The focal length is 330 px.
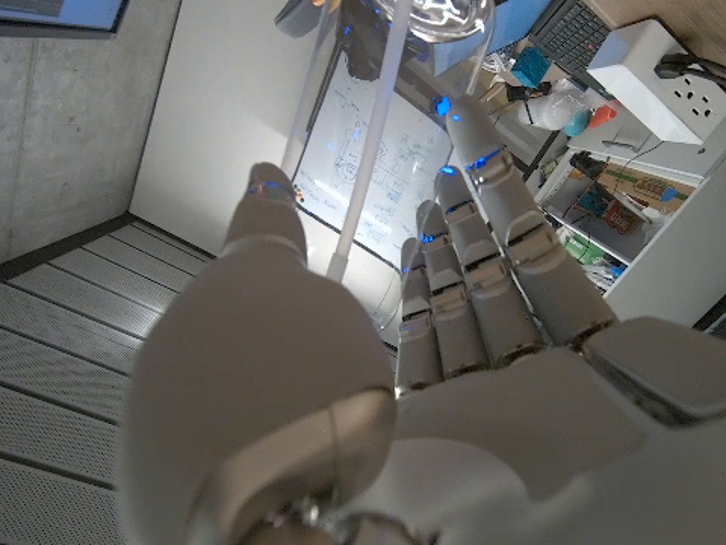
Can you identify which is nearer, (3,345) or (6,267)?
(3,345)

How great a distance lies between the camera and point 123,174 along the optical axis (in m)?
2.19

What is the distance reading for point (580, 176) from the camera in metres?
1.83

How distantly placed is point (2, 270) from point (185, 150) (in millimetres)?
1007

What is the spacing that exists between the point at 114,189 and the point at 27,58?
0.88m

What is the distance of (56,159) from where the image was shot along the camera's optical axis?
1687 millimetres

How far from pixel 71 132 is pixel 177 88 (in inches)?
23.98

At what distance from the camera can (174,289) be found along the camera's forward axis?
203.9 cm

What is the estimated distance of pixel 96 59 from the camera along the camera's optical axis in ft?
5.41

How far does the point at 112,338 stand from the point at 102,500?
0.68 m

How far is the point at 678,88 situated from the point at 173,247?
2.53 meters

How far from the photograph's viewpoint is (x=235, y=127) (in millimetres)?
2144

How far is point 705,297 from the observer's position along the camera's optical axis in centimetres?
120.6

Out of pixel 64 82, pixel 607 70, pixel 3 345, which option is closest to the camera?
pixel 607 70

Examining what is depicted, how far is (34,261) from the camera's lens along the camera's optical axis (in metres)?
1.76

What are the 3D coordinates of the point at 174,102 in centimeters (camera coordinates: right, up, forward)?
(-106.9, 89.8, 212.8)

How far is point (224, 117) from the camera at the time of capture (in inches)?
83.80

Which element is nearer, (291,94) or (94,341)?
(94,341)

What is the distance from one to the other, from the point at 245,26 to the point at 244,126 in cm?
46.2

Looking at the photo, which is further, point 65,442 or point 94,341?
point 94,341

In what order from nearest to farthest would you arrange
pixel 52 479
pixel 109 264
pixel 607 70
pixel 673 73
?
pixel 673 73, pixel 607 70, pixel 52 479, pixel 109 264

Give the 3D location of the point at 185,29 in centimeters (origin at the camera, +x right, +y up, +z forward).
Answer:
(-93.7, 119.5, 199.0)

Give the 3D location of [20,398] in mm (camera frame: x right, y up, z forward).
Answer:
(-1155, -401, 1272)
